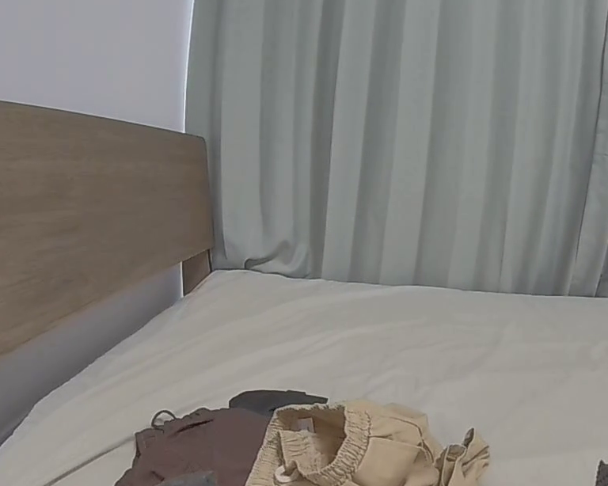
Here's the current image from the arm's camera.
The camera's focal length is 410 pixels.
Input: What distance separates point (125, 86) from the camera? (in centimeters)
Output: 109.8 cm.
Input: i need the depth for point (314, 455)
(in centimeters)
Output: 42.0 cm.
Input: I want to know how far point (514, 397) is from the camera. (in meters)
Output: 0.661 m.
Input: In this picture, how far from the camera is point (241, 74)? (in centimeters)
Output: 137.1 cm.
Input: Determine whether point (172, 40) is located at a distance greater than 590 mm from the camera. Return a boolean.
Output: True
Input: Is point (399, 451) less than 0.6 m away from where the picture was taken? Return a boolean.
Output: True
